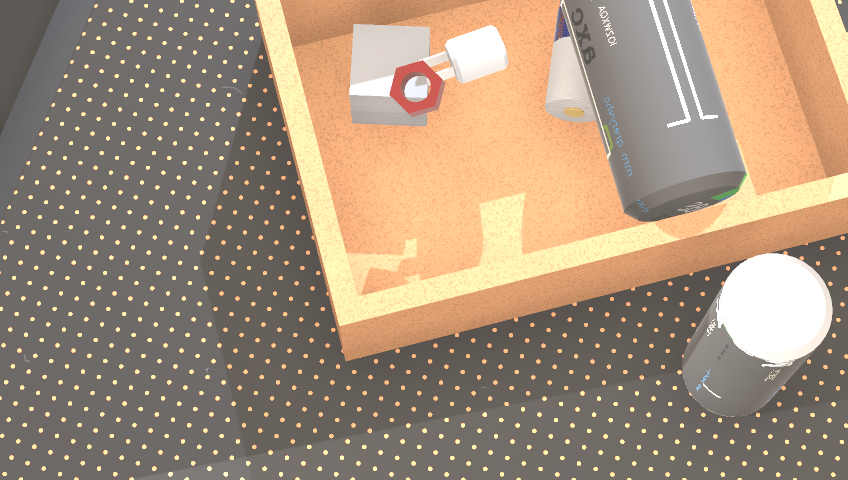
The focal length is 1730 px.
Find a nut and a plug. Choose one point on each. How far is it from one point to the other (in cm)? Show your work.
Nut: pixel (405, 77), depth ≈ 92.2 cm
Plug: pixel (471, 55), depth ≈ 92.8 cm
Offset in the image plane ≈ 3.7 cm
Depth offset = 92.8 - 92.2 = 0.6 cm
Distance = √(offset in the image plane² + depth offset²) = √(3.7² + 0.6²) = 3.7 cm
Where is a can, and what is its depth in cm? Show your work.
Position in the image: (756, 334)
Edge pixels: (712, 303), (798, 367)
Size in the image = √((798 - 712)² + (367 - 303)²) = 107 px
Actual size ≈ 5.1 cm
Distance from the camera = focal length · actual size / size in the image = 1730 · 5.1 / 107 = 82.5 cm
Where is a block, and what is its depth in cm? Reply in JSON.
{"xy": [380, 69], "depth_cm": 94.5}
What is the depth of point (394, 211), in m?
0.96
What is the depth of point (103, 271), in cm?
95.7
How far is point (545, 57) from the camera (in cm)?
99.3
